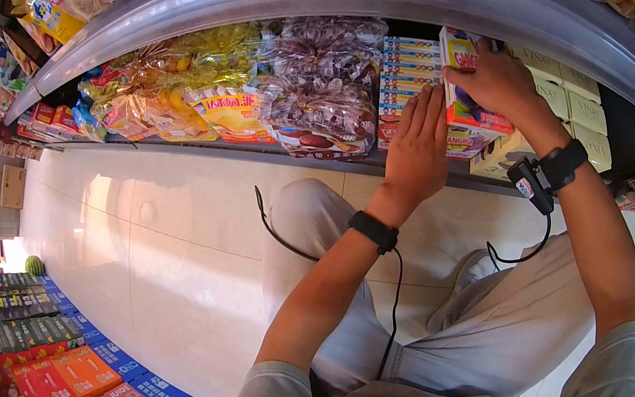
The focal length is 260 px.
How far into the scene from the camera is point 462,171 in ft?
1.488

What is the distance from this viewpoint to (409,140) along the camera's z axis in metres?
0.316

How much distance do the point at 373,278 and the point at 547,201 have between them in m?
0.487

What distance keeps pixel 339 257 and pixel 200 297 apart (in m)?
0.669

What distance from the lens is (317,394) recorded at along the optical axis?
0.311 meters

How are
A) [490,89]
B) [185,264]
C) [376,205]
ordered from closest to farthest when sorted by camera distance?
[490,89] → [376,205] → [185,264]

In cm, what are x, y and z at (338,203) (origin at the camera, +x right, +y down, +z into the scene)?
(3.5, 0.9, 45.1)

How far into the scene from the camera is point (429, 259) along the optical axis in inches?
24.87

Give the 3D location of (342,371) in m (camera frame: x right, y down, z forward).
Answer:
(0.029, 0.247, 0.314)

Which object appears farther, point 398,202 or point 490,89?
point 398,202

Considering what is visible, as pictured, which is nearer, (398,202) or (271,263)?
(398,202)

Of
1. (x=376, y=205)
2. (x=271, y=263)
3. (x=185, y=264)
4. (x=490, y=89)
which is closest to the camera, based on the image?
(x=490, y=89)

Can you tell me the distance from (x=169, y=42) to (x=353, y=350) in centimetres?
58.6

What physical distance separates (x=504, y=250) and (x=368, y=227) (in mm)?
531

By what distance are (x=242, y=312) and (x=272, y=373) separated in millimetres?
556

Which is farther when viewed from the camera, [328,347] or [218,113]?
[218,113]

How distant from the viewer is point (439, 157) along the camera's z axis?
0.308 metres

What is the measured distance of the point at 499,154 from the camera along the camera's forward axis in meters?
0.322

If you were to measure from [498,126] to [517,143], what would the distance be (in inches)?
1.78

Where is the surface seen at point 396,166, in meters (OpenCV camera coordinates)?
(0.100, -0.040, 0.321)

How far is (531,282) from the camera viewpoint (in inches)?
9.44

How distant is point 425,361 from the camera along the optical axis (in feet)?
0.991

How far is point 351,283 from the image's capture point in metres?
0.292
